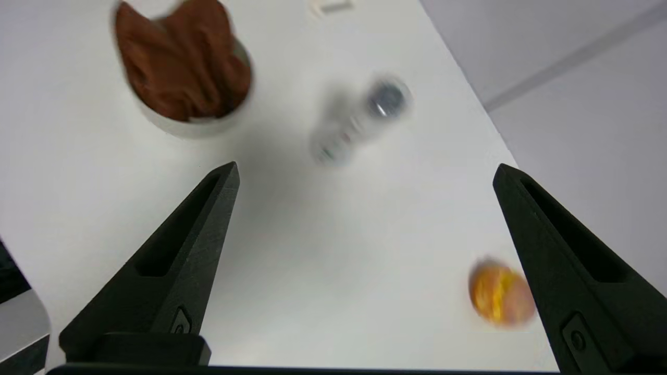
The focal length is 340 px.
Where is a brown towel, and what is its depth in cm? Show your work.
Pixel: (188, 78)
Edges: (122, 62), (238, 59)
Size in the image = sqrt((238 - 122)^2 + (62 - 59)^2) = 116 px
Actual size: about 9.2 cm
Depth = focal length * actual size / size in the image = 340 * 9.2 / 116 = 27.0 cm
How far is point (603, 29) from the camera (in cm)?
41.3
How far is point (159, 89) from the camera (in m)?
0.263
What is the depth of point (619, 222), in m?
0.486
